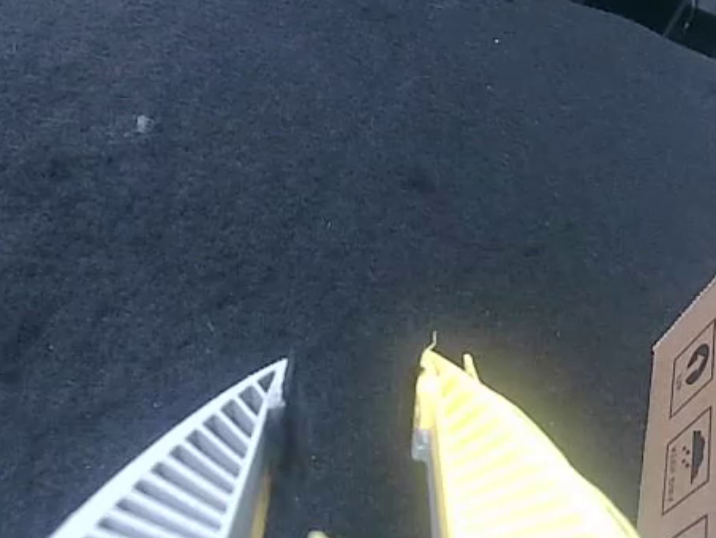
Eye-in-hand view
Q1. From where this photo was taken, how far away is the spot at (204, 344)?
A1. 8.3 inches

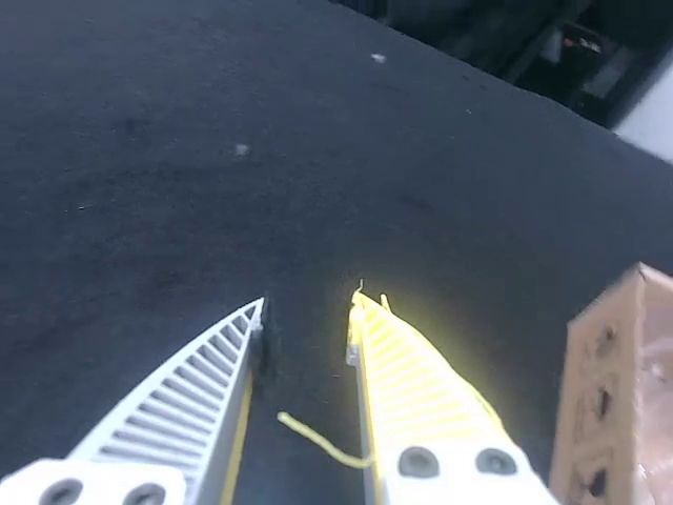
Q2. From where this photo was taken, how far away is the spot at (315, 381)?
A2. 7.7 inches

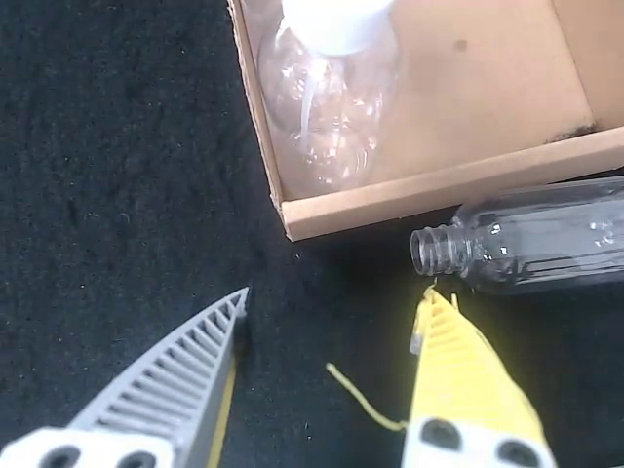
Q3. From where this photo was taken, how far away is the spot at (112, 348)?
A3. 7.6 inches

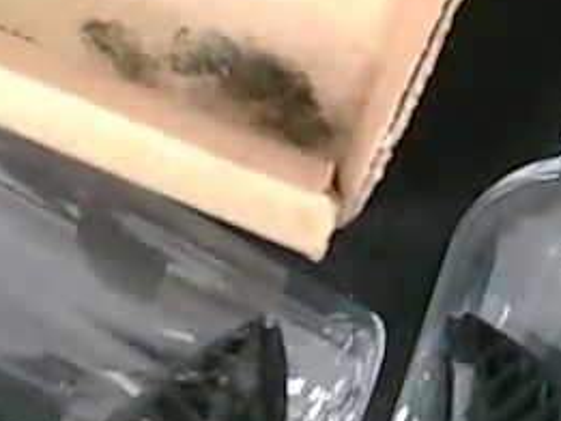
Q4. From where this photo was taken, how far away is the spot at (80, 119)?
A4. 4.3 inches

